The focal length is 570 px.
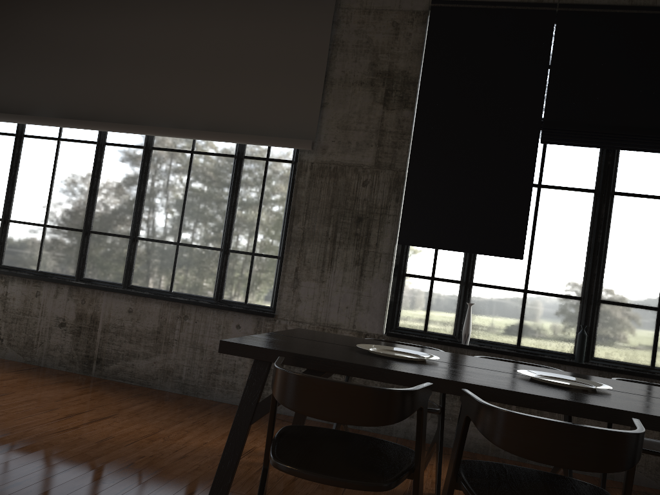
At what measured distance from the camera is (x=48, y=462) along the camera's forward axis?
365cm

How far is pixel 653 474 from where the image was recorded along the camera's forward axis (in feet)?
16.8

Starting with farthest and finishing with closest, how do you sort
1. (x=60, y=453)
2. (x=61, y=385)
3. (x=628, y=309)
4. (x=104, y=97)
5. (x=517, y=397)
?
(x=104, y=97), (x=61, y=385), (x=628, y=309), (x=60, y=453), (x=517, y=397)

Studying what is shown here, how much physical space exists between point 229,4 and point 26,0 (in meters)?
2.60

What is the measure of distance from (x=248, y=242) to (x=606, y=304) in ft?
11.9

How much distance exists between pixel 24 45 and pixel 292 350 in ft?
19.4

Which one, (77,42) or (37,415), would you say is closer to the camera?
(37,415)

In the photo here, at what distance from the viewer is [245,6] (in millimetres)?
6194

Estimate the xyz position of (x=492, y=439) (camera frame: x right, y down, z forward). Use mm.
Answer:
(648, 692, 2282)

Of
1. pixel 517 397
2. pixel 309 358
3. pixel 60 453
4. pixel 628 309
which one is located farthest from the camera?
pixel 628 309

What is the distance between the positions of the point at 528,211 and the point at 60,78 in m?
5.44

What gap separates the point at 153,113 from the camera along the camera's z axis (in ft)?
20.9

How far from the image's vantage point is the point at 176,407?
18.1ft

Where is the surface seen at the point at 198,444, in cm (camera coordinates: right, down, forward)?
(-103, 140, 447)

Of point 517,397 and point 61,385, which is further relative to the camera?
point 61,385

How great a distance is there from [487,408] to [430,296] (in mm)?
3440

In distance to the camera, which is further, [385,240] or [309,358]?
[385,240]

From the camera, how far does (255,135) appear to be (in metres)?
6.06

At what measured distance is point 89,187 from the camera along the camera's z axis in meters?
6.62

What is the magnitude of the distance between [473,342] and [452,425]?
82 centimetres

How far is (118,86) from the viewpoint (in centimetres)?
648

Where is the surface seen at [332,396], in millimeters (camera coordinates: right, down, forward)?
(12, 536, 2354)

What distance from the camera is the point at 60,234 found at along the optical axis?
6.67 metres
